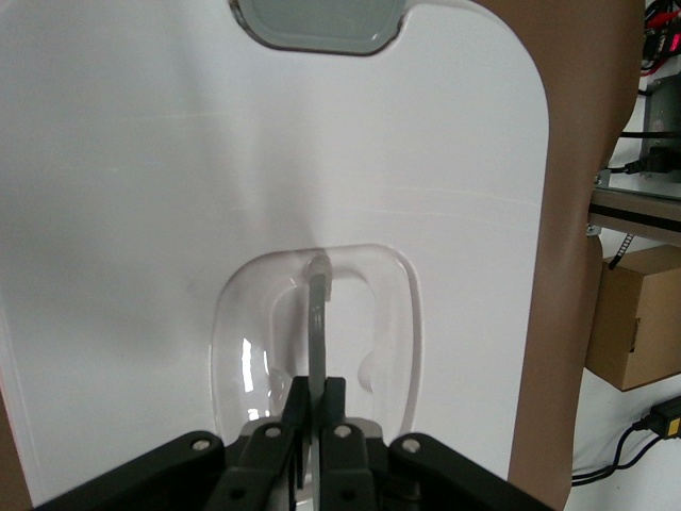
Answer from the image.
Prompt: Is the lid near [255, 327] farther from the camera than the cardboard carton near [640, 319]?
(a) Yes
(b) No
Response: (b) No

